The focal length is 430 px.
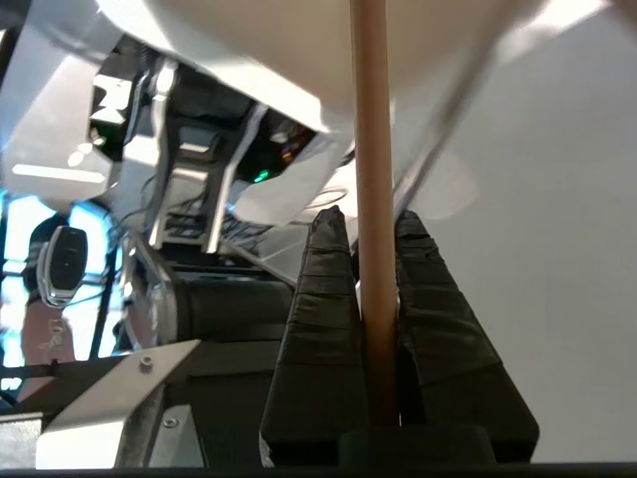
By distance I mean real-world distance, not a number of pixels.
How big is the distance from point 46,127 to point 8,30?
13.5 cm

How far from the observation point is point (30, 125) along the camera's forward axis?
60.7 centimetres

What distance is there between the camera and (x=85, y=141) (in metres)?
0.658

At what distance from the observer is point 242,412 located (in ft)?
1.149

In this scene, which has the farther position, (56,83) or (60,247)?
(56,83)

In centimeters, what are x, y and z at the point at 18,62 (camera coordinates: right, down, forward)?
(-36.7, -21.6, 52.9)

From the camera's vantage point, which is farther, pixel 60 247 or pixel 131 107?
pixel 131 107

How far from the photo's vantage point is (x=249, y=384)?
0.370 metres

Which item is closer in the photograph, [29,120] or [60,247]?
[60,247]

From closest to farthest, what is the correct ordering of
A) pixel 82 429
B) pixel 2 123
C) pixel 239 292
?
pixel 82 429, pixel 239 292, pixel 2 123

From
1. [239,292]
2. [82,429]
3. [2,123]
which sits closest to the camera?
[82,429]

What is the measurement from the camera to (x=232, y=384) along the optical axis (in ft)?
1.197

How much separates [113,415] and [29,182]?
587 millimetres

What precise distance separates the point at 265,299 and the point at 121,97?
0.395m

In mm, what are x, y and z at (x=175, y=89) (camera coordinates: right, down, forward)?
(-211, -220, 638)

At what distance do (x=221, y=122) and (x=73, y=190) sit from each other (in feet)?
0.996

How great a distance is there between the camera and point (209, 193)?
76.8 centimetres

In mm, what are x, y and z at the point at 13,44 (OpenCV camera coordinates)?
(-375, -238, 532)

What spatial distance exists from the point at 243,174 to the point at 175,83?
23.5cm

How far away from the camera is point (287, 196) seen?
89.9cm

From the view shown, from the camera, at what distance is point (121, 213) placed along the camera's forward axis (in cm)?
136.2

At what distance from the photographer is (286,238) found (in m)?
1.635

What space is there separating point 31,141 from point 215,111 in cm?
27.2
